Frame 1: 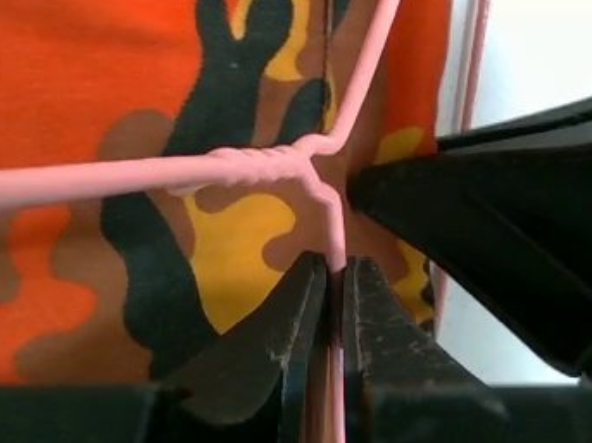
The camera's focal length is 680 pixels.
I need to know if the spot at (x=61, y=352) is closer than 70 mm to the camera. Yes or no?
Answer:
no
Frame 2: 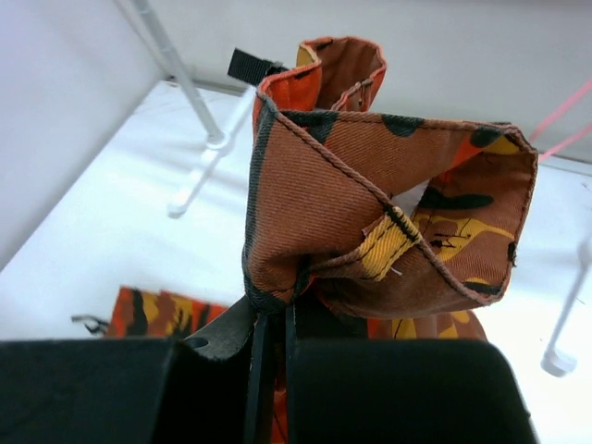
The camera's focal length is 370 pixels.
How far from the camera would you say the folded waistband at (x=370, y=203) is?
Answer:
approx. 84 mm
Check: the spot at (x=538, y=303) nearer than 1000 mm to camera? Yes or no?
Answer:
yes
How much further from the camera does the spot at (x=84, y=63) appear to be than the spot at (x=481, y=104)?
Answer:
approx. 193 mm
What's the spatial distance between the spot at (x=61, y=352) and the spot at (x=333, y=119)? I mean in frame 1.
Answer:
approx. 86 mm
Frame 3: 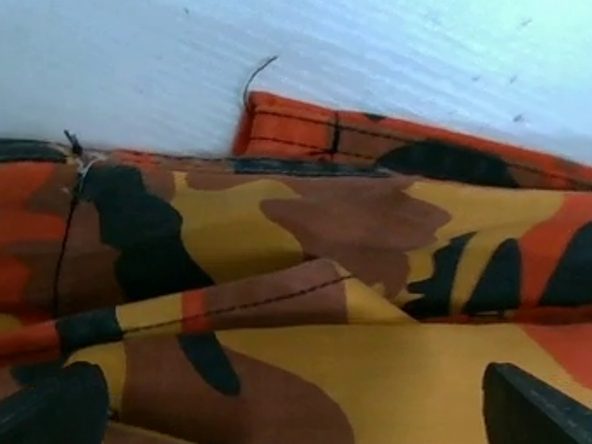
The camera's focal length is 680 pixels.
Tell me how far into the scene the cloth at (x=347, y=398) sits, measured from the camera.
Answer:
approx. 170 mm
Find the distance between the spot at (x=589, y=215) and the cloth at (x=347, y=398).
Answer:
approx. 83 mm
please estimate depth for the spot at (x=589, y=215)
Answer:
approx. 183 mm
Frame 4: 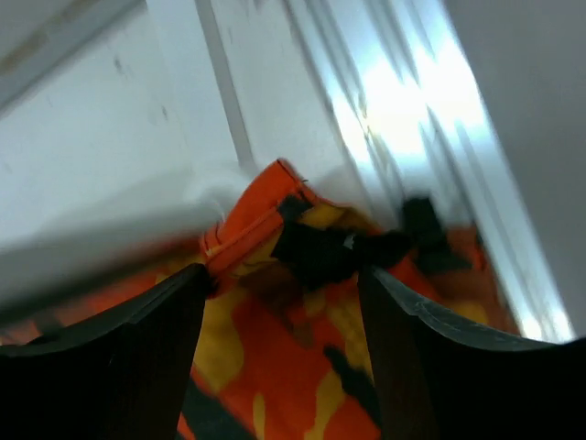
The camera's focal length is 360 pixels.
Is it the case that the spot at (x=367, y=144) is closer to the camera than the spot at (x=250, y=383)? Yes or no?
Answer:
no
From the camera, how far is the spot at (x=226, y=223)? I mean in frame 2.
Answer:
approx. 705 mm
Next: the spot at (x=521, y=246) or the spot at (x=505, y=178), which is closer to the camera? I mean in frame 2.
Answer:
the spot at (x=505, y=178)
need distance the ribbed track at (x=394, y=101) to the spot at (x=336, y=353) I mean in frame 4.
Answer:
approx. 136 mm
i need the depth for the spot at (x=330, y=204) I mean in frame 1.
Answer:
approx. 166 mm
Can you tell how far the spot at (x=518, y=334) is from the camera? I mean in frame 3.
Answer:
approx. 180 mm
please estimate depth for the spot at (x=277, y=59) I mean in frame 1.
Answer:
approx. 168 mm
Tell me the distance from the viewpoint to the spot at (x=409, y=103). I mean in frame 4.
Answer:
approx. 195 mm
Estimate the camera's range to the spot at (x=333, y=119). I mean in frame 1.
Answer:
approx. 178 mm
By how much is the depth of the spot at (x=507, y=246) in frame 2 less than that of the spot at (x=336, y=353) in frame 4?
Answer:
64 mm
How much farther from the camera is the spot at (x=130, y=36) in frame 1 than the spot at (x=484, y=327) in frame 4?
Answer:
69 mm
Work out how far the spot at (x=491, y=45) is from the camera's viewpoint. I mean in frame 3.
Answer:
approx. 181 mm
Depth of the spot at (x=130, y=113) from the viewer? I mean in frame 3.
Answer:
approx. 173 mm
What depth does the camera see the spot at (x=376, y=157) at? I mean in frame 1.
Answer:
approx. 193 mm
